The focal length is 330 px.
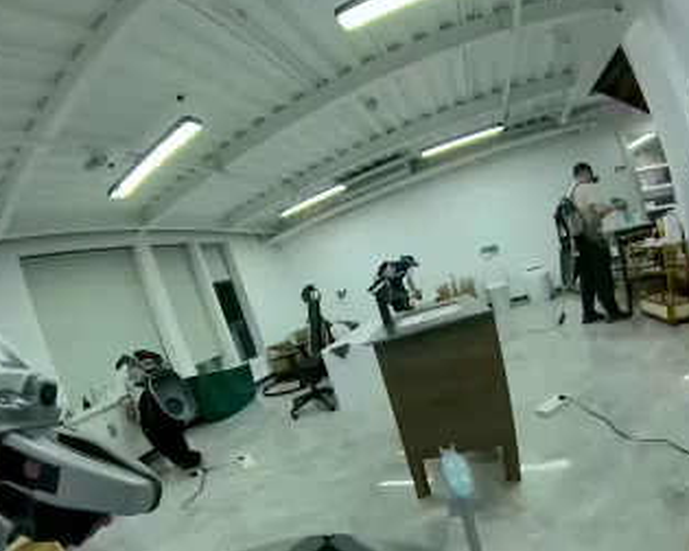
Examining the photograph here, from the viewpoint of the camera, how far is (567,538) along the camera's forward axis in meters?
0.72

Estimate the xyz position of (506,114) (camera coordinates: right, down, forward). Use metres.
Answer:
(2.120, -2.237, 4.274)

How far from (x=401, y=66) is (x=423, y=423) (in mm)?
2953

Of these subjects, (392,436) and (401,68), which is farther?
(401,68)

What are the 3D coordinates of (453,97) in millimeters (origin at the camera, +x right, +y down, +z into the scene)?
(1320, -2247, 4027)

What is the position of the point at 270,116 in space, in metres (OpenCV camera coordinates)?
(-0.717, -1.609, 3.311)

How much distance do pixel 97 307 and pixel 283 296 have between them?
3.22 meters

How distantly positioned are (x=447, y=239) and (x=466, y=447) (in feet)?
15.60

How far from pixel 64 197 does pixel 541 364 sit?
4.59 m

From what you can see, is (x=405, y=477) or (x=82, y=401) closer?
(x=405, y=477)

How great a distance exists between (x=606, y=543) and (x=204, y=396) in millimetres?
3967

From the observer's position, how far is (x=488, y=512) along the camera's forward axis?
982 millimetres

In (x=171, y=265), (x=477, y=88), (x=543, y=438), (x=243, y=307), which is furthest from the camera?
(x=243, y=307)

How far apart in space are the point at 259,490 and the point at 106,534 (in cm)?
118.1

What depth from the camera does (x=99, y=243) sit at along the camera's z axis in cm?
350.5

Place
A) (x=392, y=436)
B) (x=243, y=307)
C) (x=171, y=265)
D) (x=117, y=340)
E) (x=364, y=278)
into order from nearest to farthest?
(x=392, y=436)
(x=117, y=340)
(x=171, y=265)
(x=243, y=307)
(x=364, y=278)

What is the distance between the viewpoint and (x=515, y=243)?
5.22 metres

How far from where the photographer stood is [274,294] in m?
5.92

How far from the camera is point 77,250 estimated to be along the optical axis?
3.26m

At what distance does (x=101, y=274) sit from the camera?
3.55 meters

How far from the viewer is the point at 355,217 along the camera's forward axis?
6015 millimetres

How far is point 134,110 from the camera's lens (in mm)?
2370

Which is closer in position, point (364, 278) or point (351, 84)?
point (351, 84)
